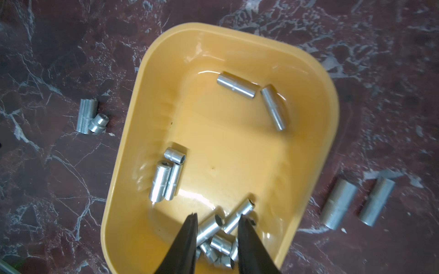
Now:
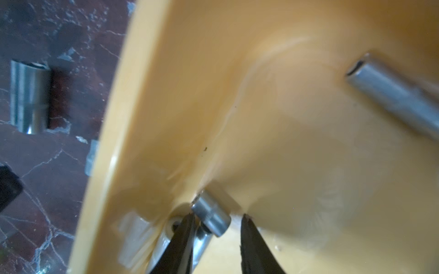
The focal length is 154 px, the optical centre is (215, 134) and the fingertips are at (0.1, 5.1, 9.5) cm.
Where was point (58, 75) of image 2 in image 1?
[101, 103]
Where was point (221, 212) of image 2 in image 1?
[177, 151]
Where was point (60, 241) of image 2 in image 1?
[95, 205]
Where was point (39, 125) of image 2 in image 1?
[90, 130]
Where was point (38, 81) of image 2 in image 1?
[92, 107]
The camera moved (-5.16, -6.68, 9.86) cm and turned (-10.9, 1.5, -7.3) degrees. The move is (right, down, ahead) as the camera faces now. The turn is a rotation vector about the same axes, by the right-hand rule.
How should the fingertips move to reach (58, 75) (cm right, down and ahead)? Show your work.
Same point in image 1: (101, 103)
Lens distortion: small
Corrected for the turn = (101, 103) rotated by (10.9, -1.5, 7.3) degrees = (94, 54)
Shift in x = 94 − 58 = 36 px
Pixels from centre = 94 − 215 = -121 px
Depth = (focal length × move right − pixels from centre × move ahead) ÷ shift = (154 × (-5.16) − (-121) × 9.86) ÷ 36 = (-794.64 − (-1193.06)) ÷ 36 = 398.42 ÷ 36 = 11.1 cm
Right of the camera ≈ -11.4 cm
Down from the camera ≈ -4.0 cm
Offset = (right, down, depth) − fingertips = (-11.4, -4.0, 11.1) − (0.1, 5.1, 9.5) = (-11.5, -9.1, 1.6) cm
Would the fingertips close on that exact spot? no
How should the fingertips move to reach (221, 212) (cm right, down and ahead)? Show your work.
Same point in image 1: (177, 151)
Lens distortion: small
Corrected for the turn = (177, 151) rotated by (10.9, -1.5, 7.3) degrees = (173, 116)
Shift in y = 116 − 212 = -96 px
Pixels from centre = 116 − 134 = -18 px
Depth = (focal length × move down − pixels from centre × move ahead) ÷ shift = (154 × (-6.68) − (-18) × 9.86) ÷ (-96) = (-1028.72 − (-177.48)) ÷ (-96) = -851.24 ÷ (-96) = 8.9 cm
Right of the camera ≈ 0.3 cm
Down from the camera ≈ 4.1 cm
Offset = (right, down, depth) − fingertips = (0.3, 4.1, 8.9) − (0.1, 5.1, 9.5) = (0.2, -1.0, -0.6) cm
Would the fingertips close on that exact spot? maybe
